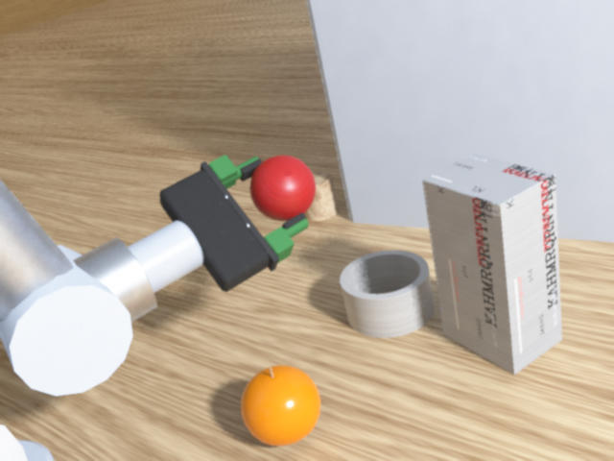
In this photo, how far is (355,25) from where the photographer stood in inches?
30.59

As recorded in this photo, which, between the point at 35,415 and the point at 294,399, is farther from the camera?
the point at 35,415

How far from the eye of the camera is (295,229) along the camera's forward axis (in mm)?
614

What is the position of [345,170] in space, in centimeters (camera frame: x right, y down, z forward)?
(5.1, -7.8, 88.7)

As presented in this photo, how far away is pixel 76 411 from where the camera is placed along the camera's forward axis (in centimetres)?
68.7

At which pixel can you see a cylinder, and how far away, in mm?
(323,198), 935 mm

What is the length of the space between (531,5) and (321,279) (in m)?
0.376

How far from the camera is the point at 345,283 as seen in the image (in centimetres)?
70.3

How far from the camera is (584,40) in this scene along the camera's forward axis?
665mm

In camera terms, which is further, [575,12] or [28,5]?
[28,5]

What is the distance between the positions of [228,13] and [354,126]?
2.088 m

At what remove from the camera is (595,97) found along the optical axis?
2.252 ft

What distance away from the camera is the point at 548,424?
1.794ft

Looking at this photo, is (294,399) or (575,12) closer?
(294,399)

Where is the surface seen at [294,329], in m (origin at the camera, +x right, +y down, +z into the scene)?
(-0.014, 0.107, 0.733)

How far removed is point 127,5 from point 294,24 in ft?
6.174

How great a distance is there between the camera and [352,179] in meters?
0.888

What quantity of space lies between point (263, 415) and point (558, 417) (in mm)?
240
